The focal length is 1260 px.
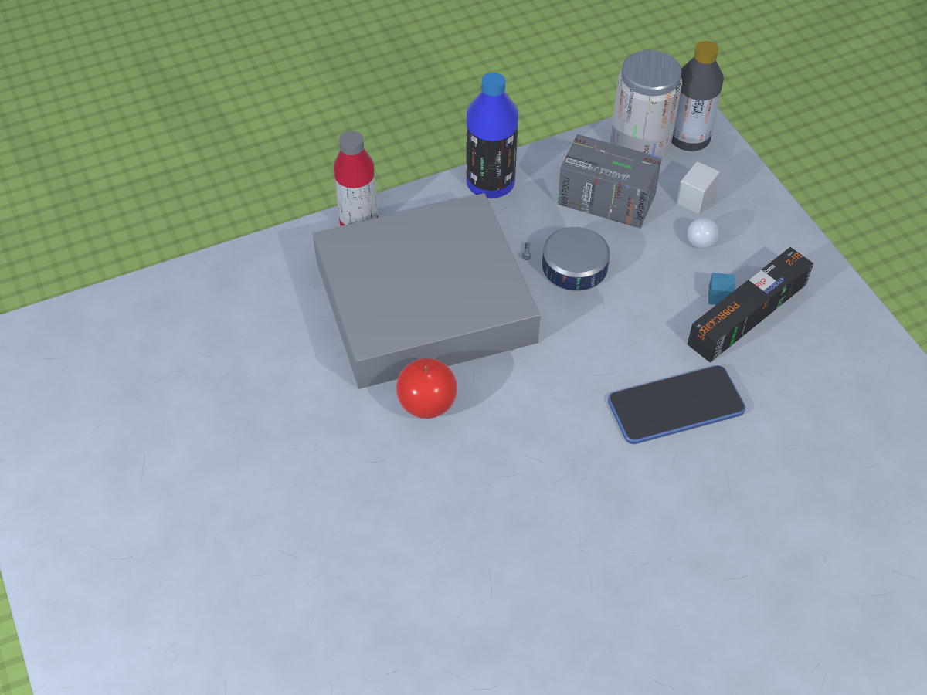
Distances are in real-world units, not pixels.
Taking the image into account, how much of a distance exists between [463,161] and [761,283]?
4.052ft

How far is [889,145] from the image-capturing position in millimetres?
2729

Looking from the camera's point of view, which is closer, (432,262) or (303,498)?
(303,498)

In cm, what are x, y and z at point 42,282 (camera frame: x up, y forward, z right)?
(12.9, 249.0, -82.9)

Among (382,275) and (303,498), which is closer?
(303,498)

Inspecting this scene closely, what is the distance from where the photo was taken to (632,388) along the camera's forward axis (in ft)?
4.948

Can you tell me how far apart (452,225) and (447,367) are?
8.76 inches

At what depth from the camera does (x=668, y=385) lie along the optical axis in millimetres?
1511

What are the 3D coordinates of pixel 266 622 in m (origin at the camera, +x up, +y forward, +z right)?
(-0.290, 1.335, -0.208)

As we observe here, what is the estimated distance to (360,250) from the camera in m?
1.575

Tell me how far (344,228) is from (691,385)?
473 mm

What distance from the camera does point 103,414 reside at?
1494mm

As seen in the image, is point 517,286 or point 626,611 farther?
point 517,286

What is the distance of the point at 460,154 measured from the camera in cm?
271.0

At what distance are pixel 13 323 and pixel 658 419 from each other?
803 mm

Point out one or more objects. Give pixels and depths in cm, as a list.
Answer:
- box (749,304): 154.2 cm

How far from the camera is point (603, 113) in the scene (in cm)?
278.8

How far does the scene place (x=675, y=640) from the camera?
1324 millimetres
